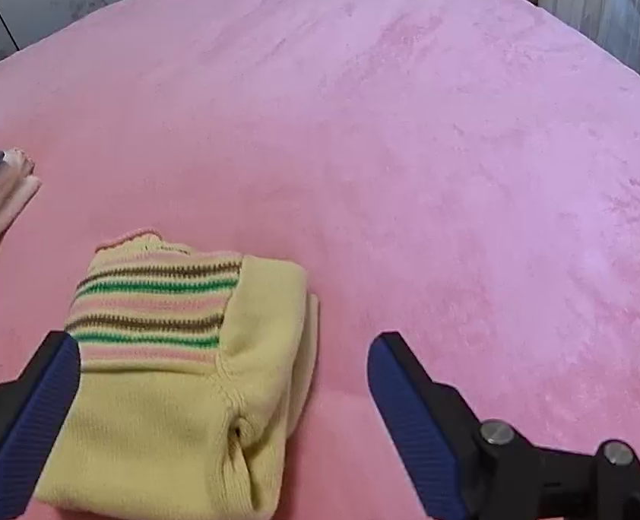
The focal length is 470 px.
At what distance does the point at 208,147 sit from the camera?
18.54 inches

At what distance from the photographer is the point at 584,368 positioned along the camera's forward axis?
0.782 ft

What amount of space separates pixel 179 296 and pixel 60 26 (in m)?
2.125

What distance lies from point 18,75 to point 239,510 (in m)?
1.250

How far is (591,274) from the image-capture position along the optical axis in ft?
0.903

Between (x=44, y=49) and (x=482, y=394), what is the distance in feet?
4.599

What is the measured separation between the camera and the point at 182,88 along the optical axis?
1.946 ft

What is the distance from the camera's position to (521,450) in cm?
7.5

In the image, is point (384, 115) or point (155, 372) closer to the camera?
point (155, 372)

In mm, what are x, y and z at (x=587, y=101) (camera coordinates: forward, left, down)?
(381, -269, -141)

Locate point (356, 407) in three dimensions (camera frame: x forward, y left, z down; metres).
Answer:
(0.259, -0.023, 0.084)

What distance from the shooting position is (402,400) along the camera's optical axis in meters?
0.098

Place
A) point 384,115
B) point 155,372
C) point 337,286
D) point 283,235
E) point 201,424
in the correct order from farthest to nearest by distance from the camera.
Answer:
point 384,115 > point 283,235 > point 337,286 > point 155,372 > point 201,424

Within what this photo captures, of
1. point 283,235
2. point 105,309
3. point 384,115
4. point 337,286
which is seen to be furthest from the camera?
point 384,115

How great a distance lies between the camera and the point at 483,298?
0.285 metres

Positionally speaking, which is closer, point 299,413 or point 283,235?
point 299,413

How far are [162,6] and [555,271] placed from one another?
1.095 metres

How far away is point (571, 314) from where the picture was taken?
262 mm

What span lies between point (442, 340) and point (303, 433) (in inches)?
3.84

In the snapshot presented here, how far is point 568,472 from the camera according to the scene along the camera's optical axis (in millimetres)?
73

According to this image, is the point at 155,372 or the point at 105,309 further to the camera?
the point at 105,309

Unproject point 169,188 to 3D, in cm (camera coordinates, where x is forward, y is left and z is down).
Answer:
(43.9, 14.8, -7.0)

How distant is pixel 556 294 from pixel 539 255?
0.033 m
